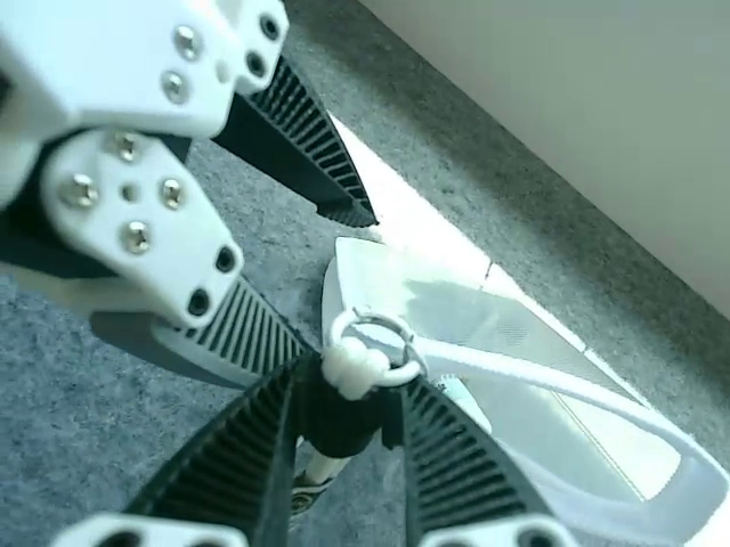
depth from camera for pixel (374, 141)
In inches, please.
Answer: 16.4 in
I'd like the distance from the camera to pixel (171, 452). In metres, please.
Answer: 0.233 m
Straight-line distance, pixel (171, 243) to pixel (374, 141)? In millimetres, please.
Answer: 335 mm
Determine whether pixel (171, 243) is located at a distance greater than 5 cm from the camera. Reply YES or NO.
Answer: YES
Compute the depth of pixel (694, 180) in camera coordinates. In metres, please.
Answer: 0.439 m
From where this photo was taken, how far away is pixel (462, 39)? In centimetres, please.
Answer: 49.8 cm
